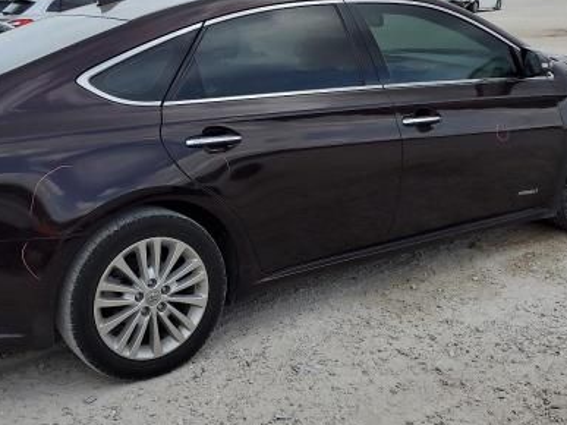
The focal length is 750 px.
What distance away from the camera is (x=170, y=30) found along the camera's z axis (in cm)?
321

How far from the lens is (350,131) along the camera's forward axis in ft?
11.6

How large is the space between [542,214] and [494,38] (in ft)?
3.48

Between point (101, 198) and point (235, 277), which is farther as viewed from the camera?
point (235, 277)

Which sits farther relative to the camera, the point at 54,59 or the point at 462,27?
the point at 462,27

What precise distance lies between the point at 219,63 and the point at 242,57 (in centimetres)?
12

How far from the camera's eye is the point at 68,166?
2817 millimetres

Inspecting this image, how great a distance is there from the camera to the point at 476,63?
412cm

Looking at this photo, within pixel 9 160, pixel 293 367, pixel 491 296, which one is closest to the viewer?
pixel 9 160

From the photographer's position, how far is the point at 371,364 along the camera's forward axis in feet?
10.9

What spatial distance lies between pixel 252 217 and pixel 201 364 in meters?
0.69

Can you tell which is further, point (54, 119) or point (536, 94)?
point (536, 94)

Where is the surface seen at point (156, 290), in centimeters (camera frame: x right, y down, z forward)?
(-52, 32, 309)

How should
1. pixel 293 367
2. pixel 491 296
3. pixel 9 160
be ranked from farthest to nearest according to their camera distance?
pixel 491 296, pixel 293 367, pixel 9 160

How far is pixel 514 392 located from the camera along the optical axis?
10.2ft

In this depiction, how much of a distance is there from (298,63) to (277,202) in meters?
0.67

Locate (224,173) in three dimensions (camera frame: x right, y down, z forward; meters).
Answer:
(-0.25, -0.16, 3.17)

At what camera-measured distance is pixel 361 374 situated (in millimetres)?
3250

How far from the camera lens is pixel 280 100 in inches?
133

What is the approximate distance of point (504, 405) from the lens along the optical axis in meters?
3.01

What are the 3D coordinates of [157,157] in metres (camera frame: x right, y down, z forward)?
(-0.51, -0.22, 3.00)

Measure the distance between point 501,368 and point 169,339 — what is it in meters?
1.40

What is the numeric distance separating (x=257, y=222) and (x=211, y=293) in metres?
0.37
